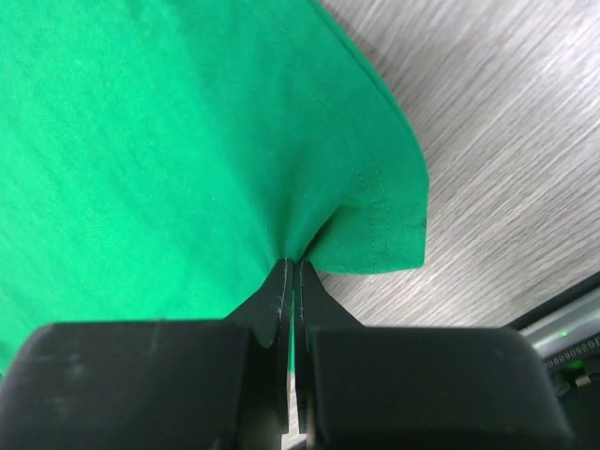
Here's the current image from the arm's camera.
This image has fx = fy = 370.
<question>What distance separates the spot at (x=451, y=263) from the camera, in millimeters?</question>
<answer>~189 mm</answer>
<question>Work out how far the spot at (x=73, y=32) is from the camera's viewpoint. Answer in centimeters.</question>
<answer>~20 cm</answer>
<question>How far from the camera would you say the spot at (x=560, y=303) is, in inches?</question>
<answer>~7 in</answer>
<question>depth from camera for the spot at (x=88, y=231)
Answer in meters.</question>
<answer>~0.27 m</answer>
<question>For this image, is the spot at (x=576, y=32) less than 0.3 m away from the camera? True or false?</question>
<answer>True</answer>
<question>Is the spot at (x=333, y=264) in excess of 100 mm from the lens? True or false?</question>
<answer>True</answer>
